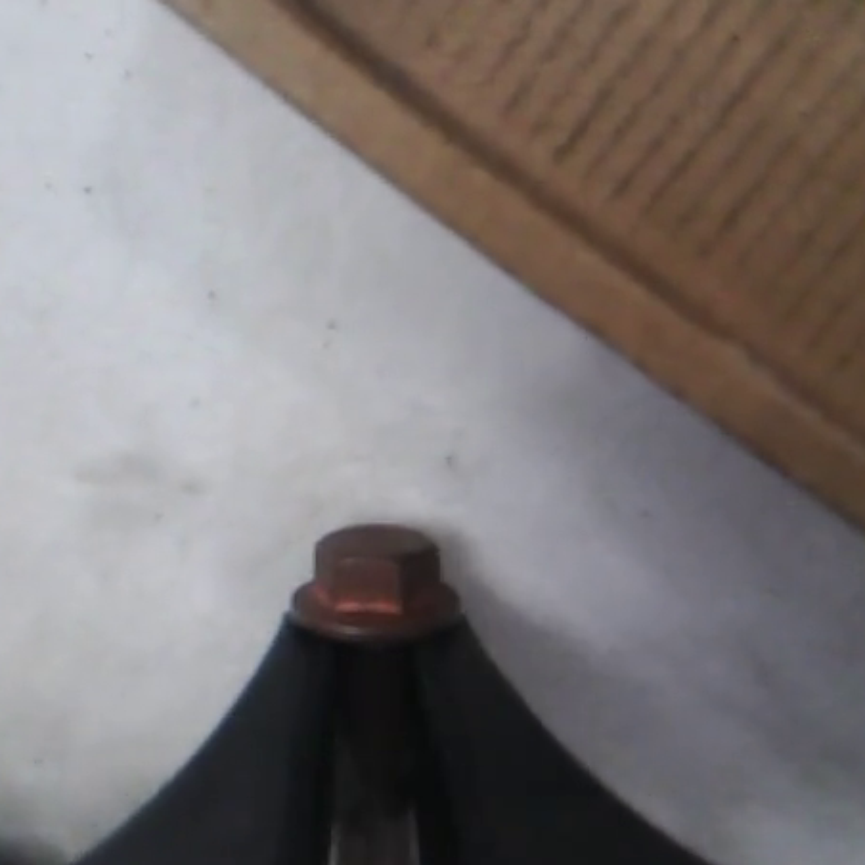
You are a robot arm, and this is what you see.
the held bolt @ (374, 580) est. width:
1.8 centimeters.
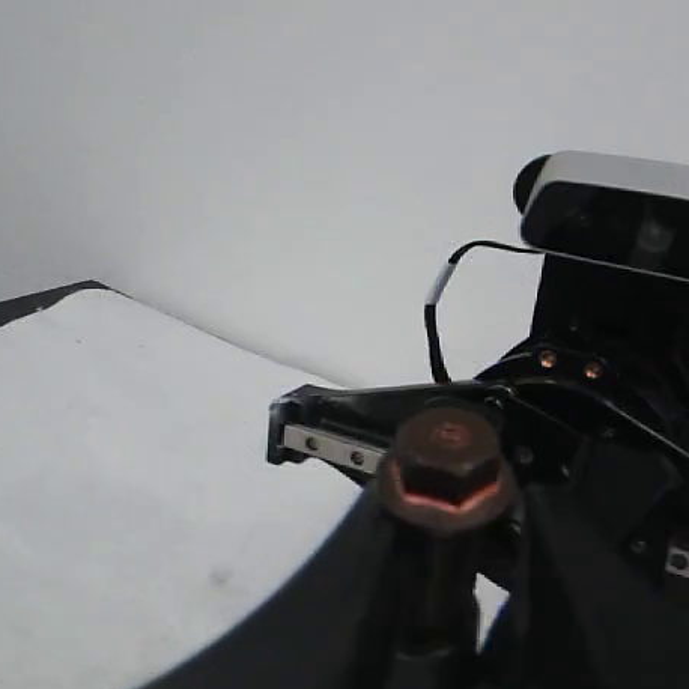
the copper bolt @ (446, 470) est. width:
1.8 centimeters.
